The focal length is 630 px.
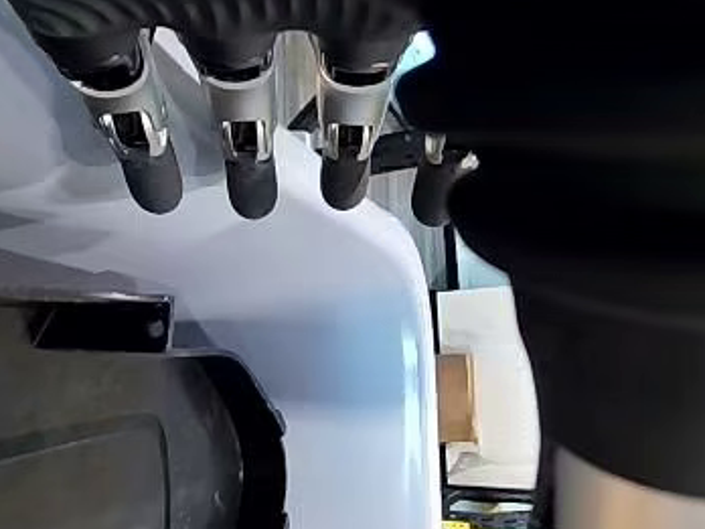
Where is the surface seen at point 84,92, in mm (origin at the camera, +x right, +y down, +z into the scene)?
(-48, -30, 113)

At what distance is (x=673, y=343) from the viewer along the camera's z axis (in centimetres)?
5.9

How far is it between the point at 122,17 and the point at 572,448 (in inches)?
2.99

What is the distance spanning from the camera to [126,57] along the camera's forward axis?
0.348ft

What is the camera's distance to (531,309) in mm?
69

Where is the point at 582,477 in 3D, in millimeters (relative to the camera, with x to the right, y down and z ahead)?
(25, 24, 71)

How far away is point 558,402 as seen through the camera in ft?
0.230

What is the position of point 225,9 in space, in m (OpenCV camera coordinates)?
(-0.016, -0.030, 0.080)

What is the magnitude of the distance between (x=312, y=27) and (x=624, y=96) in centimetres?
4.3

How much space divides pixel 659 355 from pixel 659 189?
1.5 centimetres

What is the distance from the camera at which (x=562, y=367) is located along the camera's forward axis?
0.069 metres

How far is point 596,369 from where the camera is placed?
65 millimetres

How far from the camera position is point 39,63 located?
0.141m

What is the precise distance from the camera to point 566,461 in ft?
0.238

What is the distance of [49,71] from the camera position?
14.3 cm
